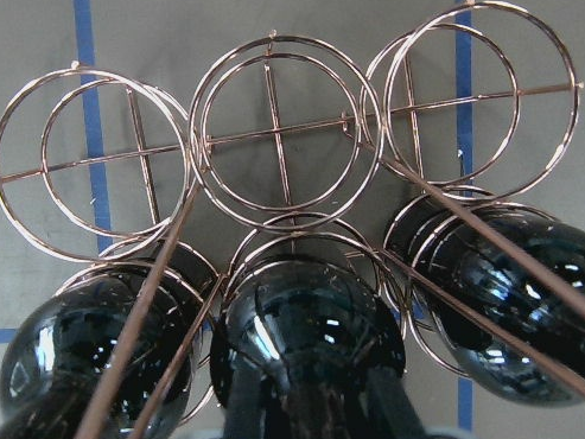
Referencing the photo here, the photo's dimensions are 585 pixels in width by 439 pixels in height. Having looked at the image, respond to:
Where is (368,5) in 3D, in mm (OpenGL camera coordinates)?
(47, 133, -337)

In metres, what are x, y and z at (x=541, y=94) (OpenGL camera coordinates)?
(0.161, 0.081, -0.355)

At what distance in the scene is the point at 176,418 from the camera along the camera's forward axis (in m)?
0.210

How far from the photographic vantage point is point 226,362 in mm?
190

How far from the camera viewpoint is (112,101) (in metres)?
0.342

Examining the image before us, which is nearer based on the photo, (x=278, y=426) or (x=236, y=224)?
(x=278, y=426)

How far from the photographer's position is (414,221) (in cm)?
30.5

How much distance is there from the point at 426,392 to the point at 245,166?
20.1cm

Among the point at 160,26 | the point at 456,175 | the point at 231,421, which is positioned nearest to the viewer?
the point at 231,421

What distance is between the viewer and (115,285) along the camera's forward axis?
0.711ft

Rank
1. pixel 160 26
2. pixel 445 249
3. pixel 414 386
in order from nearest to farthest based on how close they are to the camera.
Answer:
pixel 445 249 < pixel 160 26 < pixel 414 386

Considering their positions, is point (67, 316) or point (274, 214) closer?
point (67, 316)

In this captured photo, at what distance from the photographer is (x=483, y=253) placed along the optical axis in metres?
0.216

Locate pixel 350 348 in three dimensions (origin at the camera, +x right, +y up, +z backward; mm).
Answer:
(19, -42, -180)

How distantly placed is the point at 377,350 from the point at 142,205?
0.216 meters

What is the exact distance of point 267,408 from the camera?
147mm

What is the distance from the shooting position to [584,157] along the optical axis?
0.364 meters

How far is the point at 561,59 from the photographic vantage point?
0.348 m

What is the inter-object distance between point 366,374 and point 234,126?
0.716ft

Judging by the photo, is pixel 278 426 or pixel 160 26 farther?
pixel 160 26

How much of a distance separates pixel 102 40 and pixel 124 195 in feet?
0.321

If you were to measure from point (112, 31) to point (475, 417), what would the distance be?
1.167ft

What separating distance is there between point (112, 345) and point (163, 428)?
35 mm
